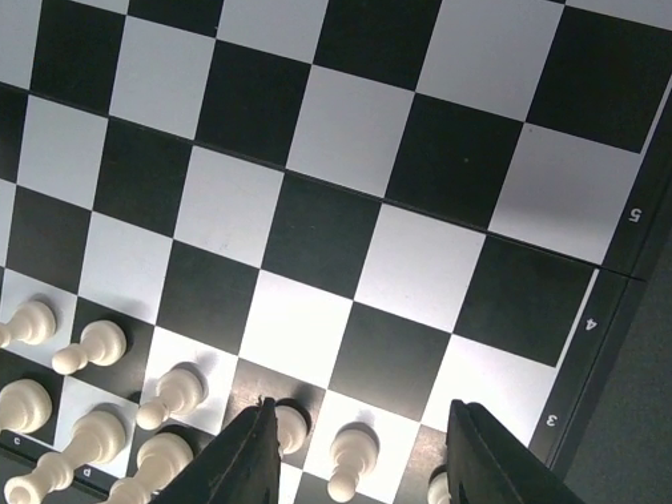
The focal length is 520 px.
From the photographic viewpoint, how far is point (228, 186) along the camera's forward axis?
0.164 metres

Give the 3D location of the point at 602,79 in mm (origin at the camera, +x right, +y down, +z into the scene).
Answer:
(70, -46, 135)

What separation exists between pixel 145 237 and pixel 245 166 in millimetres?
43

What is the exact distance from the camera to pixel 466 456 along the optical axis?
82mm

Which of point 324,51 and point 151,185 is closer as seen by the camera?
point 324,51

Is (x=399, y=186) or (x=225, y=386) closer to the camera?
(x=399, y=186)

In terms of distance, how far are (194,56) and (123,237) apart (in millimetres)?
64

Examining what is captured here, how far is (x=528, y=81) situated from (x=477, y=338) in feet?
0.243

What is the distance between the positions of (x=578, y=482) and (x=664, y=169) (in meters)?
0.104

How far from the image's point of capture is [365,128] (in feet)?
0.496

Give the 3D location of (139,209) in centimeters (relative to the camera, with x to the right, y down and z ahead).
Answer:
(-6.5, -1.4, 17.3)

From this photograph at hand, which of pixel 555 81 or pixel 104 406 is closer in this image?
pixel 555 81

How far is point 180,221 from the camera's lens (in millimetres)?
170

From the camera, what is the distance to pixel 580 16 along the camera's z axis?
5.26 inches

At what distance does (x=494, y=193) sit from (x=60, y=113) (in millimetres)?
143

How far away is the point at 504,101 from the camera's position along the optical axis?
14.1cm

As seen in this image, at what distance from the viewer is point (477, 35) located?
0.140 meters

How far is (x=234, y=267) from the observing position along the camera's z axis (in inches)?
6.63

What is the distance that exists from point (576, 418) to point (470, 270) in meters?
0.054

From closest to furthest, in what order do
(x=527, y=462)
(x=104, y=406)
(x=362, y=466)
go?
(x=527, y=462)
(x=362, y=466)
(x=104, y=406)

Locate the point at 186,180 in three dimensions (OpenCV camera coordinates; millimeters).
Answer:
(-48, -23, 167)

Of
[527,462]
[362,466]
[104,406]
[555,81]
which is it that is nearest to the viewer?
[527,462]

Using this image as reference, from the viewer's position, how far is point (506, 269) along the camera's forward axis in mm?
149
